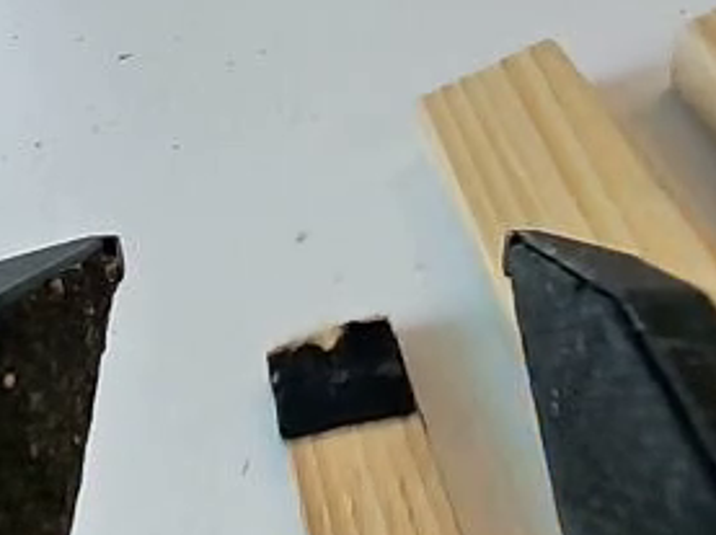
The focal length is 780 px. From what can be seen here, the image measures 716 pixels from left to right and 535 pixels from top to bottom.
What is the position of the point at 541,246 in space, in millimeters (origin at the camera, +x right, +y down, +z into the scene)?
(22, -3, 95)

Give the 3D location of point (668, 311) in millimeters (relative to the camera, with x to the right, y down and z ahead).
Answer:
(27, 4, 73)

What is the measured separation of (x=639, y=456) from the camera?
7.1 cm

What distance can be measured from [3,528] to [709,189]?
16.9cm

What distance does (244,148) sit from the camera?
0.741 feet

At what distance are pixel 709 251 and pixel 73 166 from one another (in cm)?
17.8

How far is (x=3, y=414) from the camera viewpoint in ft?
0.224

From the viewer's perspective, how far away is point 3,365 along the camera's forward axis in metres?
0.068

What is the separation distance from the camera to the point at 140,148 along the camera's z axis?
0.235 meters

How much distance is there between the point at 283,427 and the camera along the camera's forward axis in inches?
5.92

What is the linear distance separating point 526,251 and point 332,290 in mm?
92

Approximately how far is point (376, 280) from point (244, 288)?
0.106 ft

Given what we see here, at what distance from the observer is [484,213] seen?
16.4 centimetres

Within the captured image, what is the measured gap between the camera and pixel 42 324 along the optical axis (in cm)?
7.7

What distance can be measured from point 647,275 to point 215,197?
5.97 inches

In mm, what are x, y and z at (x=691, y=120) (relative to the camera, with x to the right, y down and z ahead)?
(83, -37, 202)

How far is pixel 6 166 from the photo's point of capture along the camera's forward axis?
0.795 feet

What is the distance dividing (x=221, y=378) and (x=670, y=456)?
12.2cm

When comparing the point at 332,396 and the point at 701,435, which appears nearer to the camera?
the point at 701,435

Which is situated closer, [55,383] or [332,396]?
[55,383]
